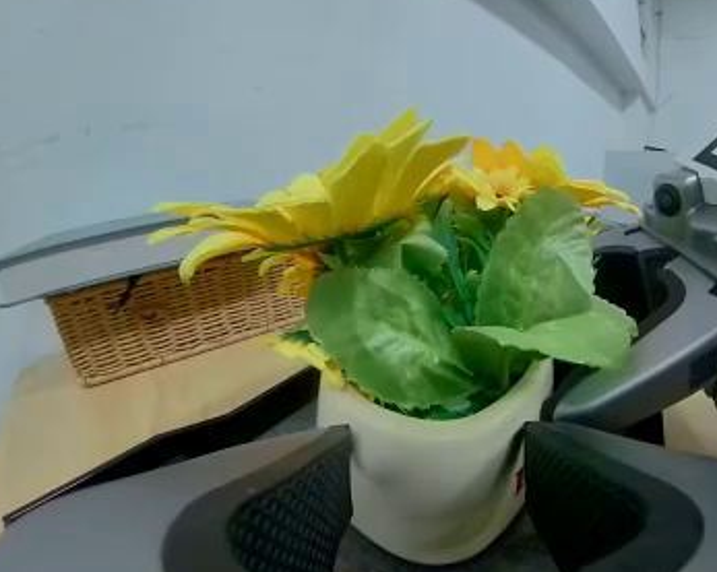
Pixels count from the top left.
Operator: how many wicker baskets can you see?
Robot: just one
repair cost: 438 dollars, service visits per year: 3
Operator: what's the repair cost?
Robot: 438 dollars
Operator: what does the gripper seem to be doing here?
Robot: it seems to be gripping or about to grip a potted fake plant.
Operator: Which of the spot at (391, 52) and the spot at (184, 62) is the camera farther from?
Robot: I think the spot at (391, 52).
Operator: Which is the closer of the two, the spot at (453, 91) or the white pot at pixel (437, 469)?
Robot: The white pot at pixel (437, 469) sits closer.
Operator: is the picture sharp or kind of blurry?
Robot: a bit soft and blurry
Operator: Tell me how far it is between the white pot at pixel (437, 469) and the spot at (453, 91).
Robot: I get 714 millimeters.
